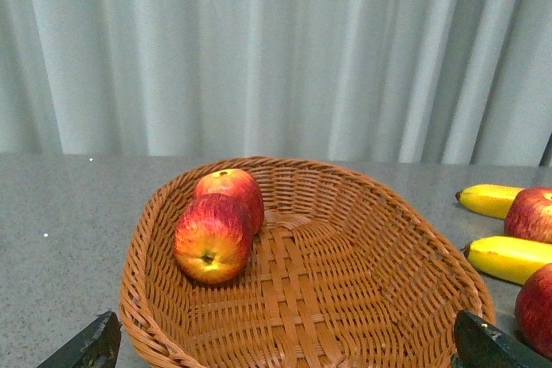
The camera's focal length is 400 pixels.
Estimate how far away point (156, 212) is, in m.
0.343
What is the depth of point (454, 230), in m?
0.460
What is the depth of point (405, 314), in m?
0.301
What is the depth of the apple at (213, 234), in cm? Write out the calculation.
Actual size ≈ 7.4 cm
Edges: (213, 193), (213, 283)
Size in the image = 283 - 193 = 90 px
Distance = focal length * actual size / size in the image = 400 * 7.4 / 90 = 32.9 cm
